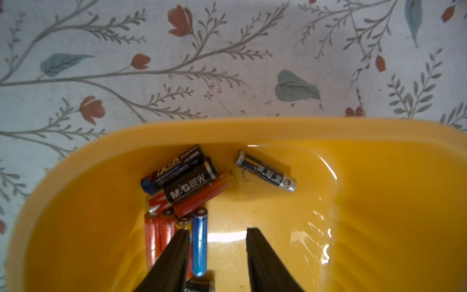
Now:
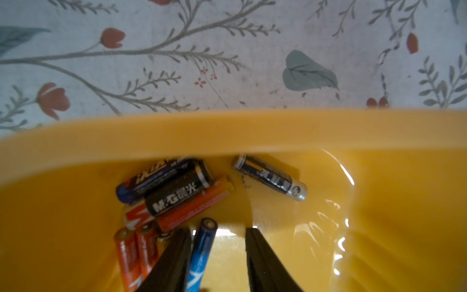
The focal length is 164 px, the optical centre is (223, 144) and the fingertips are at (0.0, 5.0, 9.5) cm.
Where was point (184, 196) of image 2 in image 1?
[195, 185]
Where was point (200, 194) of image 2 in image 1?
[208, 185]
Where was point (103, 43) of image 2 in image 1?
[133, 65]
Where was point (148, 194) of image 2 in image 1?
[166, 184]
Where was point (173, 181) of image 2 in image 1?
[186, 174]
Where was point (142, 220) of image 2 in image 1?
[161, 205]
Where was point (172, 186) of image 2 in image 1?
[185, 178]
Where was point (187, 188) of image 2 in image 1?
[197, 178]
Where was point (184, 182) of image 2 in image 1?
[195, 174]
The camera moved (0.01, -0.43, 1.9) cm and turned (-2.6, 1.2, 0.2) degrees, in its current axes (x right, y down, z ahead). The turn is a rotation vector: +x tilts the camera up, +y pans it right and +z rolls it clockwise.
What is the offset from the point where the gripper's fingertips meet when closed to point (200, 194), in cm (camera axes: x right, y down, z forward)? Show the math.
Same point in image 1: (208, 185)
Lens distortion: small
Without the rotation = (208, 185) rotated by (2.6, -1.2, -0.2) degrees = (205, 177)
Parallax in y = 177 - 194 = -17 px
Pixels from centre = 177 - 144 = 33 px
Depth = (focal length · move down - pixels from centre · move ahead) / parallax = (164 · (-0.43) - 33 · 1.9) / (-17) = (-70.52 - 62.7) / (-17) = -133.22 / (-17) = 7.8 cm
Right of the camera ≈ -1.1 cm
Down from the camera ≈ 2.2 cm
From the fingertips = (right, down, depth) - fingertips = (-1.1, 2.2, 7.8) - (0.0, 5.0, 9.5) = (-1.1, -2.8, -1.7) cm
Is that point where the fingertips would close? no
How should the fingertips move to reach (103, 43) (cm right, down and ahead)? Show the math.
Same point in image 1: (133, 65)
Lens distortion: small
Without the rotation = (133, 65) rotated by (2.6, -1.2, -0.2) degrees = (126, 55)
Parallax in x = 126 - 103 = 23 px
Pixels from centre = 126 - 223 = -97 px
Depth = (focal length · move right - pixels from centre · move ahead) / parallax = (164 · 0.01 - (-97) · 1.9) / 23 = (1.64 - (-184.3)) / 23 = 185.94 / 23 = 8.1 cm
Right of the camera ≈ -5.9 cm
Down from the camera ≈ -4.7 cm
From the fingertips = (right, down, depth) - fingertips = (-5.9, -4.7, 8.1) - (0.0, 5.0, 9.5) = (-5.9, -9.7, -1.4) cm
Is that point where the fingertips would close? no
